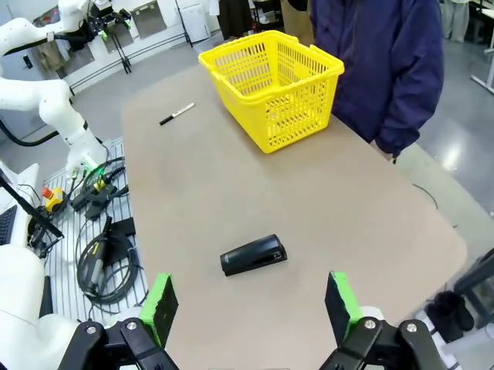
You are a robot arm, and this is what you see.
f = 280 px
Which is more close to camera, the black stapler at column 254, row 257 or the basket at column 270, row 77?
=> the black stapler
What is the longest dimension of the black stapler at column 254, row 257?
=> approx. 11.3 centimeters
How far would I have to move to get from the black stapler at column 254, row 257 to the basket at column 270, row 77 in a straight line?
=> approx. 61.6 centimeters
